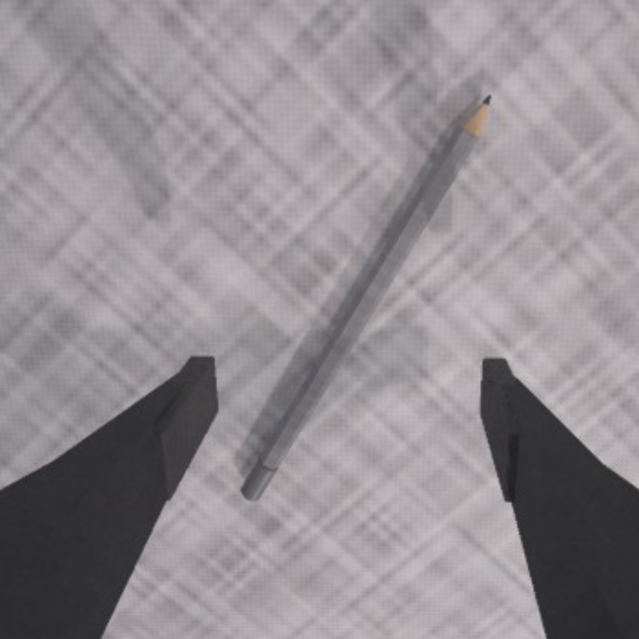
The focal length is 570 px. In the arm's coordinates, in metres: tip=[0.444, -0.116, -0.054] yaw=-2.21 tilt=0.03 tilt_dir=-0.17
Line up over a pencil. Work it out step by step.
Pencil: pixel (366, 299)
Spot straight below the gripper: (356, 343)
Offset right in the image ≈ 0.004 m
Offset up in the image ≈ 0.017 m
Image right, in the arm's axes = (cos(yaw), sin(yaw)) = (cos(-2.21), sin(-2.21)) = (-0.597, -0.803)
Image up, in the arm's axes = (-sin(yaw), cos(yaw)) = (0.803, -0.597)
Move = offset right * image right + offset up * image up = 0.004 * (-0.597, -0.803) + 0.017 * (0.803, -0.597) = (0.011, -0.013) m
New position = tip + move = (0.444, -0.116) + (0.011, -0.013) = (0.455, -0.129) m
Length of the move = sqrt(0.011^2 + (-0.013)^2) = 0.017 m
Lined up to begin with (within 0.02 m)? 0.017 < 0.02, so yes
